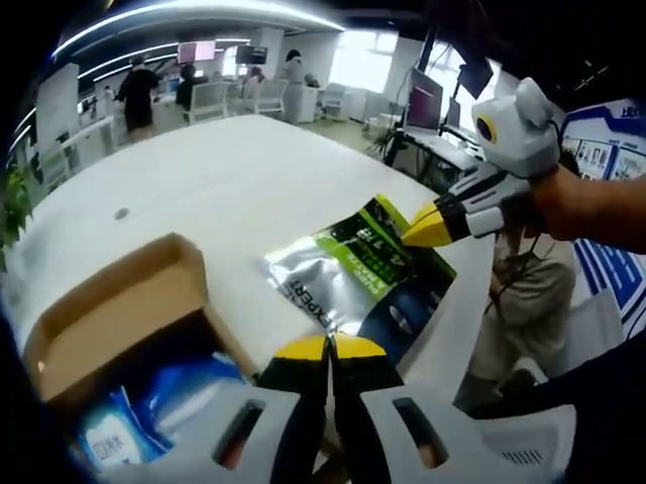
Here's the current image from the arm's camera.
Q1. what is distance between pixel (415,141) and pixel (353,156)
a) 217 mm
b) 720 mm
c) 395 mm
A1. a) 217 mm

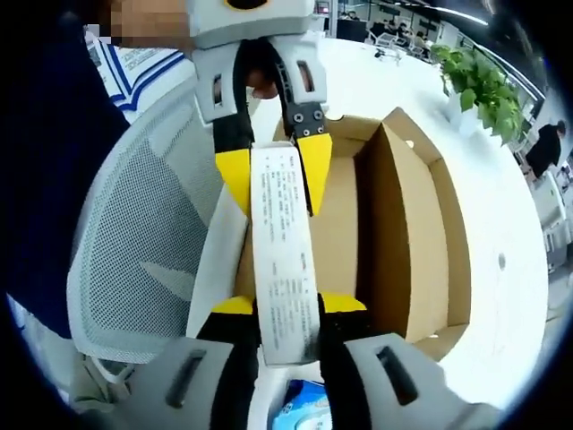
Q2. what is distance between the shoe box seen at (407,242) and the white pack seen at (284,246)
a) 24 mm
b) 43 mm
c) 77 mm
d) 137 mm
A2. d) 137 mm

